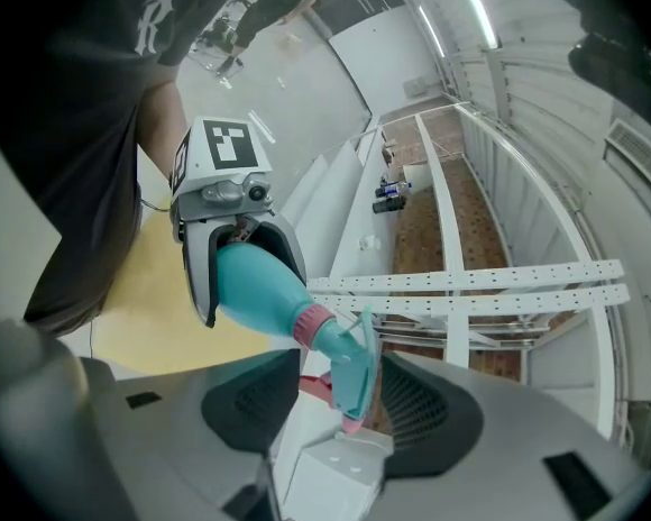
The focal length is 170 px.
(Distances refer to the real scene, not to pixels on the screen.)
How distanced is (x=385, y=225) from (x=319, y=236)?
50.1cm

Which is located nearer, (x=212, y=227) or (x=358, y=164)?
(x=212, y=227)

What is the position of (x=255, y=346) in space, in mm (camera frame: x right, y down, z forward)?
(-299, 357, 637)

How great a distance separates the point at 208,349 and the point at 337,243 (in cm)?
113.7

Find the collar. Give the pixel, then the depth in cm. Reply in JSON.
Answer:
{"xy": [308, 323], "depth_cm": 11.2}

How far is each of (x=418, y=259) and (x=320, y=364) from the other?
1.069 m

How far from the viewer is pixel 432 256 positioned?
1.140 meters

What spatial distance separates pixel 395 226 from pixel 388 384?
1.571 m

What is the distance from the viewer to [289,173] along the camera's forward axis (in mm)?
1978

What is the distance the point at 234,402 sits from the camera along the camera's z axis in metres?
0.048

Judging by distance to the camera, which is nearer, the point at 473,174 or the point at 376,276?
the point at 376,276

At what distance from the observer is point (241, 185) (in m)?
0.156

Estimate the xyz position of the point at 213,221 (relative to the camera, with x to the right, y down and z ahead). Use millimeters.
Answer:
(-104, -37, 142)

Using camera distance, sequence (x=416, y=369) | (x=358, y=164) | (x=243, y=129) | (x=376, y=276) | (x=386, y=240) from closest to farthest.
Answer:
(x=416, y=369) < (x=243, y=129) < (x=376, y=276) < (x=386, y=240) < (x=358, y=164)

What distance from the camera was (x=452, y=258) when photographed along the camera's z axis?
42.3 cm

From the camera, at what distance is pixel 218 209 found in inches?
5.73

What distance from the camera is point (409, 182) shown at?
959 millimetres

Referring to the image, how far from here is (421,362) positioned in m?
0.066
